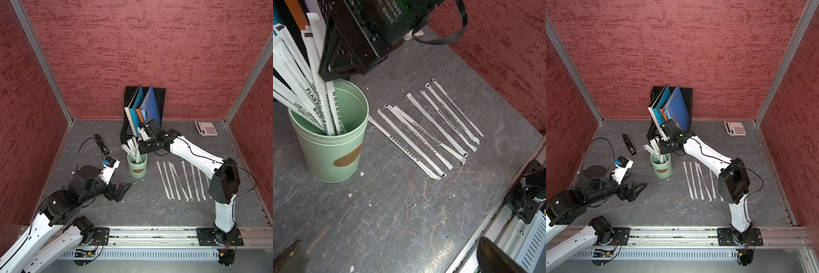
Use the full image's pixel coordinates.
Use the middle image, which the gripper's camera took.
is the green cup at 330,156 left of the jaws
(Y/N)
Answer: Y
how much further does the gripper need to advance to be level with the green cup at 330,156
Reply in plain English.
Answer: Looks like 15.8 centimetres.
